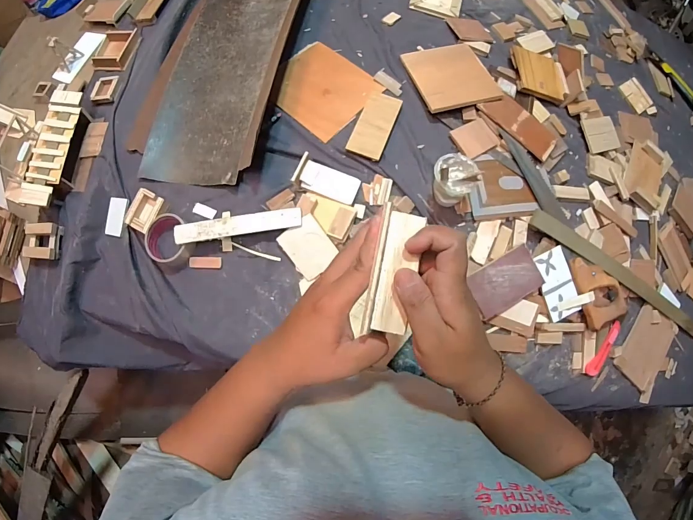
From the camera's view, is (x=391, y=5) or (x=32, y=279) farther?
(x=391, y=5)

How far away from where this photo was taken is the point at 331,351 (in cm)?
29.3

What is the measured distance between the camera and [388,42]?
0.696 metres

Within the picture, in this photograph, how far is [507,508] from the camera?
0.197 meters

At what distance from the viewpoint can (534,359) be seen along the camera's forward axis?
609 mm

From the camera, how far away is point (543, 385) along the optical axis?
1.983ft

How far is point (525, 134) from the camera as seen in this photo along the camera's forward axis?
2.094 ft

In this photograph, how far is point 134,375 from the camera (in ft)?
3.163

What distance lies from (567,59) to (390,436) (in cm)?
83.3

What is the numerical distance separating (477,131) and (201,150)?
1.715 feet

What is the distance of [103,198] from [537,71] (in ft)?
3.012

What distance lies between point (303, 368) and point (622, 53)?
111.5 centimetres

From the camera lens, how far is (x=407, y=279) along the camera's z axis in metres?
0.268

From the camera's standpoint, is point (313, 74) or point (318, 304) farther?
point (313, 74)

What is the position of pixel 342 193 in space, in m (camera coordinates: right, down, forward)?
(-0.007, -0.113, 0.636)

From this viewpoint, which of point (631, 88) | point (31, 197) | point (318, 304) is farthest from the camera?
point (631, 88)

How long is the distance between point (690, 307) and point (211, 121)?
1154 mm

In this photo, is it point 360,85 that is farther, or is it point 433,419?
point 360,85

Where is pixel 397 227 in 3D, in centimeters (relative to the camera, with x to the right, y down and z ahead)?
(3.9, -2.5, 28.4)

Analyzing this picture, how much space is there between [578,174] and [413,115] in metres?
0.373

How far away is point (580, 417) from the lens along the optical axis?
1.321 m

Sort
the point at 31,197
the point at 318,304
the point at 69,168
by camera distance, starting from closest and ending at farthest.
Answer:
the point at 318,304 → the point at 31,197 → the point at 69,168

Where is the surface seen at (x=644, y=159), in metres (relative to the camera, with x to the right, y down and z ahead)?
(0.702, -0.241, 0.657)
